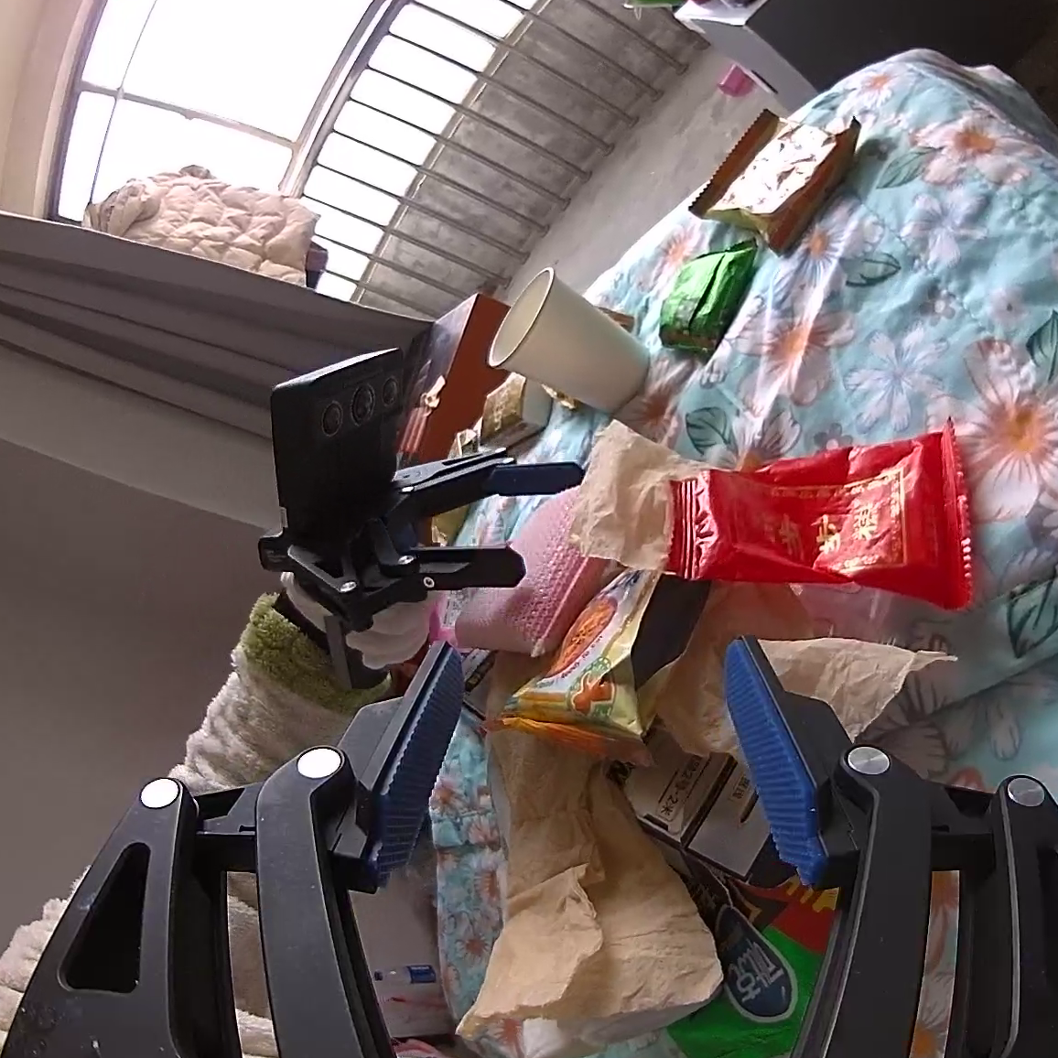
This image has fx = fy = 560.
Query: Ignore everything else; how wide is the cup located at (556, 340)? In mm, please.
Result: I'd put it at 55 millimeters.
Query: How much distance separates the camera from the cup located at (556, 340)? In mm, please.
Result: 307 millimeters, roughly.
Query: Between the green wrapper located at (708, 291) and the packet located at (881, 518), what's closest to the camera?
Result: The packet is closest.
